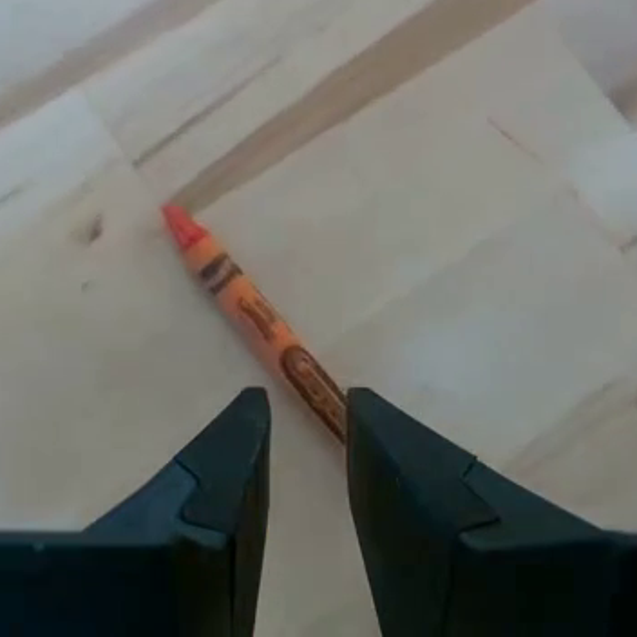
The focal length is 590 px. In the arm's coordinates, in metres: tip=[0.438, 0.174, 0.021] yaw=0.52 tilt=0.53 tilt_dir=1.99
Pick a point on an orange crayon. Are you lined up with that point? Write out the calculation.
Orange crayon: pixel (254, 324)
Spot straight below the gripper: (296, 419)
Offset right in the picture ~ -0.010 m
Offset up in the picture ~ 0.022 m
Picture right, in the arm's axes = (cos(yaw), sin(yaw)) = (cos(0.52), sin(0.52)) = (0.868, 0.497)
Picture up, in the arm's axes = (-sin(yaw), cos(yaw)) = (-0.497, 0.868)
Move = offset right * picture right + offset up * picture up = -0.010 * (0.868, 0.497) + 0.022 * (-0.497, 0.868) = (-0.020, 0.014) m
New position = tip + move = (0.438, 0.174) + (-0.020, 0.014) = (0.418, 0.188) m
Length of the move = sqrt((-0.020)**2 + 0.014**2) = 0.024 m
Lined up (within 0.02 m)? 0.024 >= 0.02, so no
